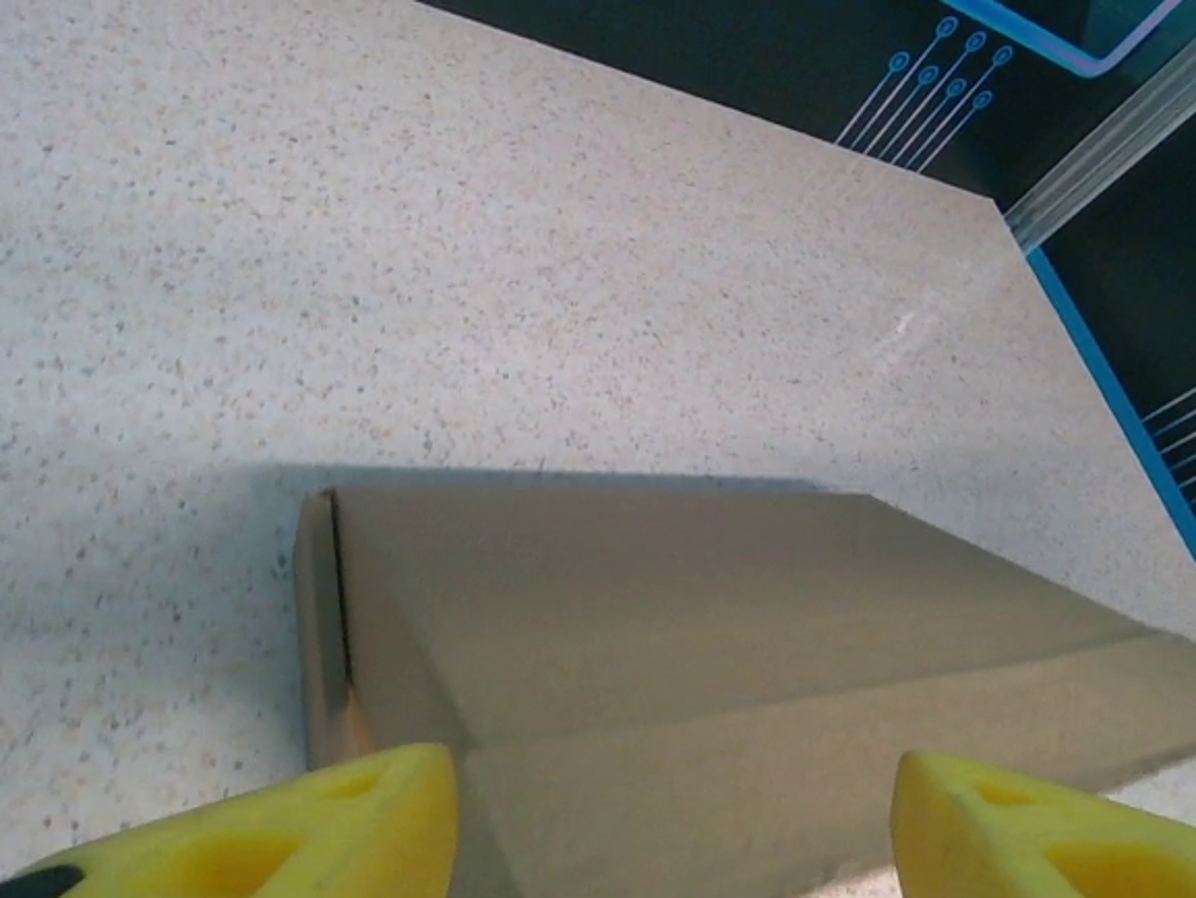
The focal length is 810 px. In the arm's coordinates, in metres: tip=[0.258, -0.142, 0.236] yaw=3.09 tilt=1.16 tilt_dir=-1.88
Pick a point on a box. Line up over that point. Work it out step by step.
Box: pixel (702, 663)
Going straight down, the gripper lands at: (507, 866)
Error right in the picture ≈ 0.057 m
Error up in the picture ≈ 0.060 m
Picture right, in the arm's axes = (cos(yaw), sin(yaw)) = (cos(3.09), sin(3.09)) = (-0.999, 0.052)
Picture up, in the arm's axes = (-sin(yaw), cos(yaw)) = (-0.052, -0.999)
Move = error right × picture right + error up × picture up = 0.057 × (-0.999, 0.052) + 0.060 × (-0.052, -0.999) = (-0.060, -0.057) m
New position = tip + move = (0.258, -0.142) + (-0.060, -0.057) = (0.198, -0.199) m
Distance to move = √((-0.060)² + (-0.057)²) = 0.083 m
Already lined up (within 0.02 m)? 0.083 ≥ 0.02, so no
